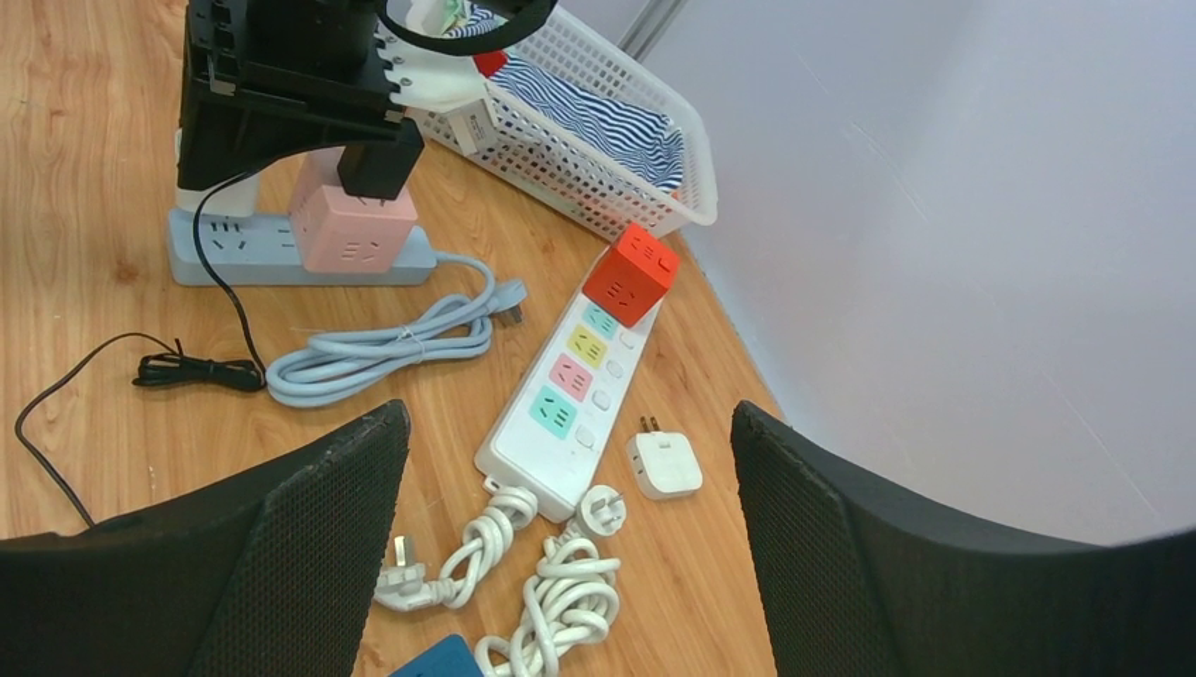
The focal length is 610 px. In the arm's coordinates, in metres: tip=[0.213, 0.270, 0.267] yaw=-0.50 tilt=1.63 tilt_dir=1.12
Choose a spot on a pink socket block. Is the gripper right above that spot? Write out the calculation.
Pink socket block: at (350, 229)
Going straight down, the gripper lands at: (281, 664)
Offset right in the picture ≈ -0.059 m (measured parallel to the ground, though from here the point appears right of the landing spot)
Offset up in the picture ≈ 0.223 m
Picture right, in the arm's axes = (cos(yaw), sin(yaw)) = (cos(-0.50), sin(-0.50)) = (0.878, -0.479)
Picture up, in the arm's axes = (-sin(yaw), cos(yaw)) = (0.479, 0.878)
Move = offset right * picture right + offset up * picture up = -0.059 * (0.878, -0.479) + 0.223 * (0.479, 0.878) = (0.055, 0.224) m
Target = tip + move = (0.213, 0.270) + (0.055, 0.224) = (0.268, 0.494) m
Distance to move = sqrt(0.055^2 + 0.224^2) = 0.231 m
Lined up (within 0.02 m)? 0.231 >= 0.02, so no
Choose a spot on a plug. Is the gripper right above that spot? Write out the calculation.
Plug: at (662, 457)
Going straight down, the gripper lands at: (281, 664)
Offset right in the picture ≈ 0.239 m
Offset up in the picture ≈ 0.197 m
Picture right, in the arm's axes = (cos(yaw), sin(yaw)) = (cos(-0.50), sin(-0.50)) = (0.878, -0.479)
Picture up, in the arm's axes = (-sin(yaw), cos(yaw)) = (0.479, 0.878)
Move = offset right * picture right + offset up * picture up = 0.239 * (0.878, -0.479) + 0.197 * (0.479, 0.878) = (0.304, 0.058) m
Target = tip + move = (0.213, 0.270) + (0.304, 0.058) = (0.517, 0.328) m
Distance to move = sqrt(0.304^2 + 0.058^2) = 0.309 m
Lined up (within 0.02 m)? 0.309 >= 0.02, so no
